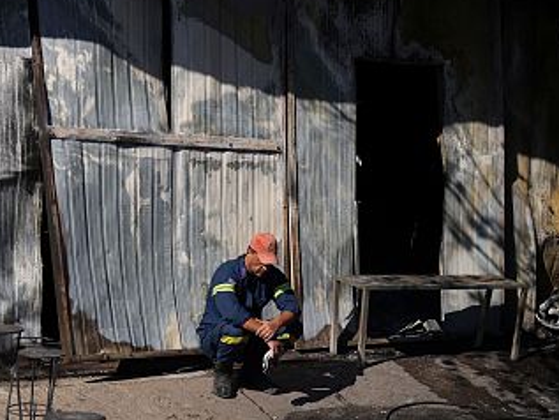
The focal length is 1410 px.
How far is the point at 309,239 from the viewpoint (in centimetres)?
1043

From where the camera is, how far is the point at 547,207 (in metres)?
11.6

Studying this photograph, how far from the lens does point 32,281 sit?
9.42m

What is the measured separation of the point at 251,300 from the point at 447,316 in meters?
2.25

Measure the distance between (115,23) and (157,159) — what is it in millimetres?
978

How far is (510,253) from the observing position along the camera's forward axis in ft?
37.4

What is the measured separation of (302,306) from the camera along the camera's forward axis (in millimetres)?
10353

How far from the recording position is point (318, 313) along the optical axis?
1044 centimetres

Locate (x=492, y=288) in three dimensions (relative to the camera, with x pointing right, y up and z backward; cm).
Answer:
(162, -60, -1073)

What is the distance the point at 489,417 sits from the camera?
9508mm

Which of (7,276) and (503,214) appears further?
(503,214)

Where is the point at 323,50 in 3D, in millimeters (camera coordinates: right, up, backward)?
(328, 1188, -10474)

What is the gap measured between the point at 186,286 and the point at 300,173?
4.04ft

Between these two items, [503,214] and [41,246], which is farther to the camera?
[503,214]

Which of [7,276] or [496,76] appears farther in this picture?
[496,76]

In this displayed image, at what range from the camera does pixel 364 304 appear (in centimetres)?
1015

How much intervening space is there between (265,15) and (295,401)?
2820 mm

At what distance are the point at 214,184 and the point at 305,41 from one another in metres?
1.30

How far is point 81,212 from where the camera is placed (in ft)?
31.0

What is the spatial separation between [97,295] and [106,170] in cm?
85

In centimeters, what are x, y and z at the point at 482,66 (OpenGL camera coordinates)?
(161, 114, -1112)
